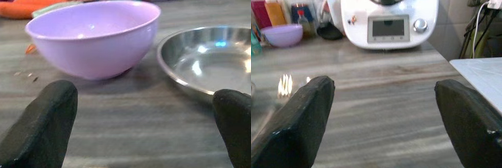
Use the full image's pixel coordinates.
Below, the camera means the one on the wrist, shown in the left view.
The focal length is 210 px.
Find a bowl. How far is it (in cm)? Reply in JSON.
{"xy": [94, 37], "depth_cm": 16.9}
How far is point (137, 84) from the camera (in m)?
0.223
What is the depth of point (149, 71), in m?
0.242
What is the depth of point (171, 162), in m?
0.141
